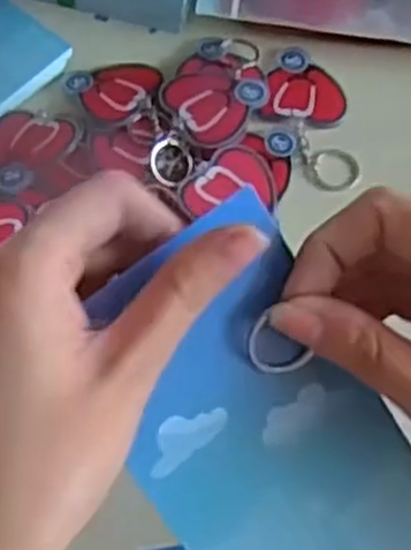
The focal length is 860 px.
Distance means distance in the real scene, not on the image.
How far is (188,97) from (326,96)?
0.080m

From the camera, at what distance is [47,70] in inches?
18.60

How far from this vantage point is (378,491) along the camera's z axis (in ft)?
0.962

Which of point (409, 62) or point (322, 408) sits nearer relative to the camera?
point (322, 408)

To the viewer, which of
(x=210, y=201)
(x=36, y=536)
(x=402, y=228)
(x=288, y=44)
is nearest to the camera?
(x=36, y=536)

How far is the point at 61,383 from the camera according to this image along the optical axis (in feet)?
0.734

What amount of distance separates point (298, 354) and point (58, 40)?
0.279 m

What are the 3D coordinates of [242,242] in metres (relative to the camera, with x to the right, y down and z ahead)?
(0.010, -0.009, 0.243)

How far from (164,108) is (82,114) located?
45mm

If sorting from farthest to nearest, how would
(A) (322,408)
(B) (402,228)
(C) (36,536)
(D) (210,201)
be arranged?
(D) (210,201)
(A) (322,408)
(B) (402,228)
(C) (36,536)

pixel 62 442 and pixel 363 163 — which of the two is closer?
pixel 62 442

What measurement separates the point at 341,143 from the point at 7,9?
0.206 meters

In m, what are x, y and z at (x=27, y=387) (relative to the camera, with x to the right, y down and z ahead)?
(-0.046, 0.029, 0.220)

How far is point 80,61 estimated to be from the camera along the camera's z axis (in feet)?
1.584

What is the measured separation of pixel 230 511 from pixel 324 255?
8.6 centimetres

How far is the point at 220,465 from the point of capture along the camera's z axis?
275 millimetres

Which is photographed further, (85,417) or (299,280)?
(299,280)

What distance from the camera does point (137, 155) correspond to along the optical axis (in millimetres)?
448

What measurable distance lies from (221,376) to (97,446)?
54mm

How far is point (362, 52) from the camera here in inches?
19.76

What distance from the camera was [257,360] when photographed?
0.892ft

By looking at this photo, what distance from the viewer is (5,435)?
0.220 m

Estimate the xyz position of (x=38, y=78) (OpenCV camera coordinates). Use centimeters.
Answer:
(-9.3, -10.9, 47.1)
